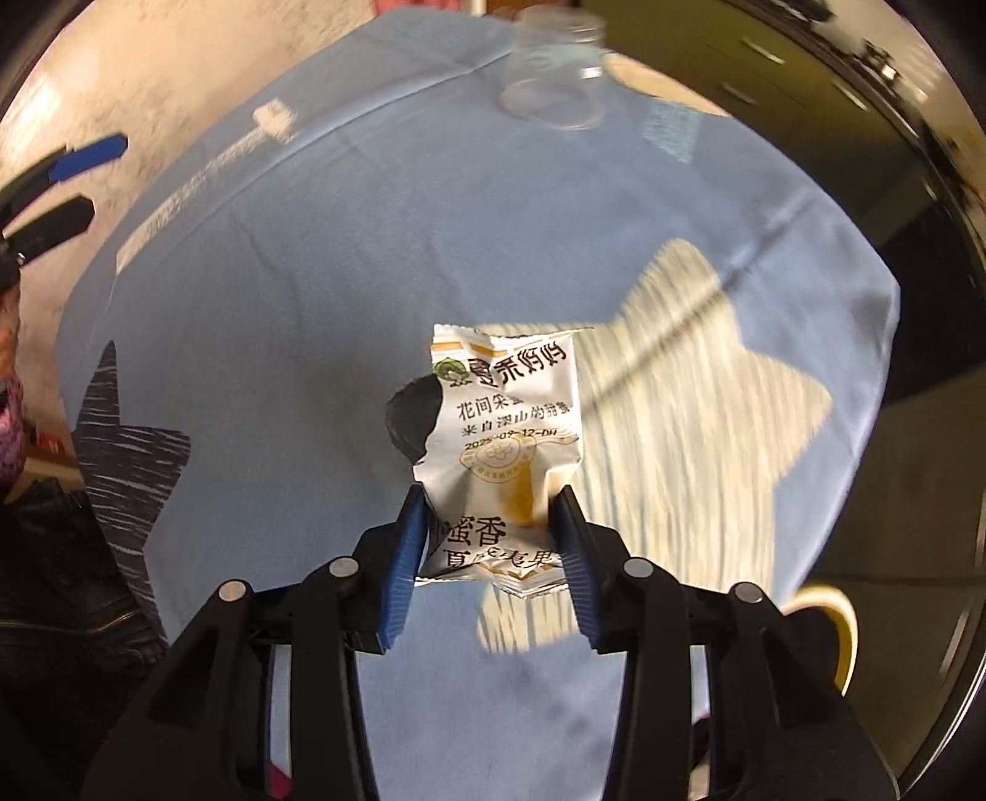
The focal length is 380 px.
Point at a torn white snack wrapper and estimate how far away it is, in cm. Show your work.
Position in the image: (508, 424)
Edge pixels: (425, 448), (575, 467)
Size in pixels = √((575 − 425)² + (467 − 448)²) = 151 px
True size ≈ 4.1 cm
Distance = focal length × true size / size in pixels = 380 × 4.1 / 151 = 10.3 cm
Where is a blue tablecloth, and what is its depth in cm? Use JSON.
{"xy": [308, 307], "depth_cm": 14.0}
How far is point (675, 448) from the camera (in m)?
0.126
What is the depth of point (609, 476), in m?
0.124
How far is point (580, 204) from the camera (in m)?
0.151
